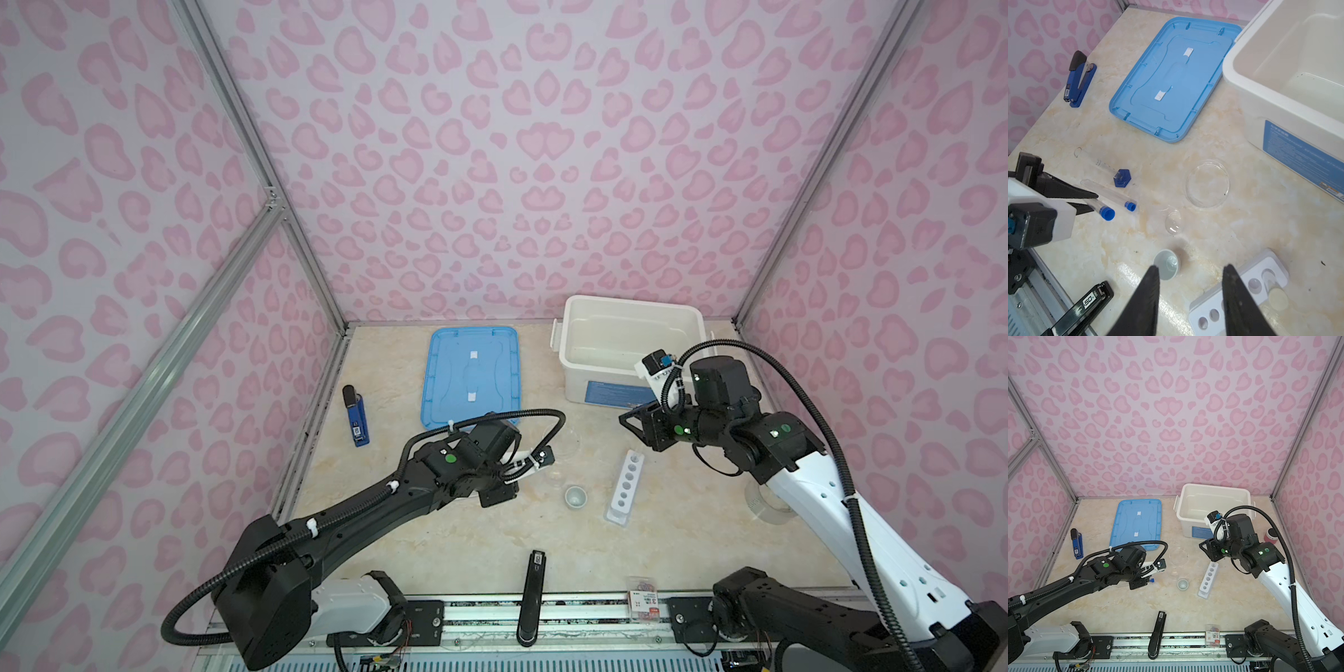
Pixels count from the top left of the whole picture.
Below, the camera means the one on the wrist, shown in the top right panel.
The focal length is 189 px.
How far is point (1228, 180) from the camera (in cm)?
35.8
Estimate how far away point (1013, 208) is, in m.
0.16
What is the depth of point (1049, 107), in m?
0.59
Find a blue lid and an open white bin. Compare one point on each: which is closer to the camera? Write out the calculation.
Blue lid: pixel (1174, 78), depth: about 48.0 cm
Open white bin: pixel (1329, 151), depth: about 21.1 cm
Comparison: 21.1 < 48.0
Answer: open white bin
